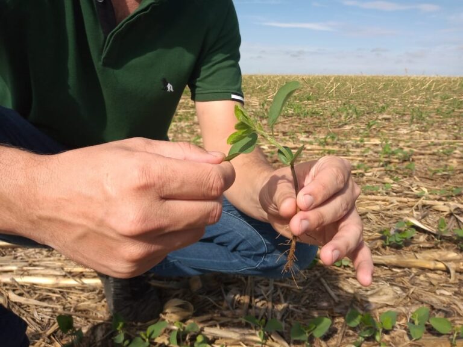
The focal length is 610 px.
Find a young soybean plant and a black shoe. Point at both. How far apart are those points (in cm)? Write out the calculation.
Young soybean plant: at (257, 130), depth ≈ 48.0 cm
Black shoe: at (132, 297), depth ≈ 71.7 cm
Difference in the image plane ≈ 22.8 cm
Depth difference = 71.7 − 48.0 = 23.7 cm
Distance = √(difference in the image plane² + depth difference²) = √(22.8² + 23.7²) = 32.9 cm
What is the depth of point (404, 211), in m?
0.99
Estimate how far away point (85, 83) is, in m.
0.71
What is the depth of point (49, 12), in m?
0.66
